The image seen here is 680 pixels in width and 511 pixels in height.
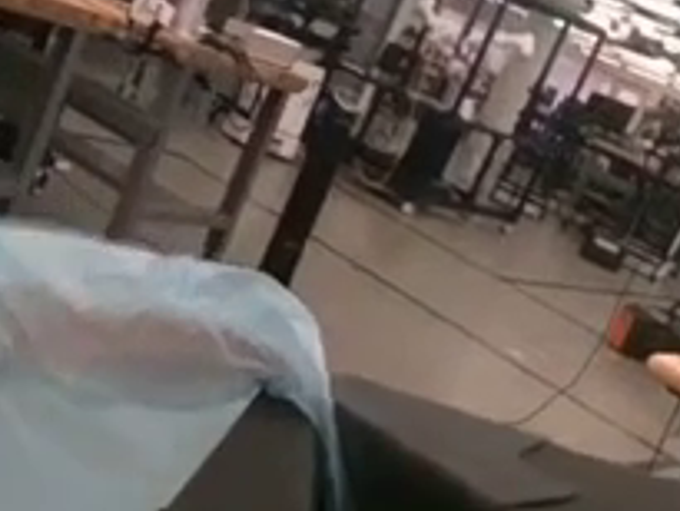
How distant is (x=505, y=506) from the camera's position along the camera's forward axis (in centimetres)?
6.4

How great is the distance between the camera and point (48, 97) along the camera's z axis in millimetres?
3422

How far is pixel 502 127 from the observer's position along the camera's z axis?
20.133 ft

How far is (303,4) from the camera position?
5.930m

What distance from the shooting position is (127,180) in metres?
3.715

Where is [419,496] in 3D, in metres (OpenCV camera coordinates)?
(0.005, 0.017, 0.077)

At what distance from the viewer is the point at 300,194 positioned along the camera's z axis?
14.293ft

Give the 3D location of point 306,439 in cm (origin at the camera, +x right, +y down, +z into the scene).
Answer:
(-0.3, 1.5, 9.0)

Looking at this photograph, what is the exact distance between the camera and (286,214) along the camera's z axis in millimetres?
4357

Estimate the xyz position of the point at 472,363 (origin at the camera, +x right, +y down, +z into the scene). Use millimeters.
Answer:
(561, 473, 4844)

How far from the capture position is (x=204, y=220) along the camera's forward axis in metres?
4.108

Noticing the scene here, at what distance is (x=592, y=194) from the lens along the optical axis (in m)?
6.074
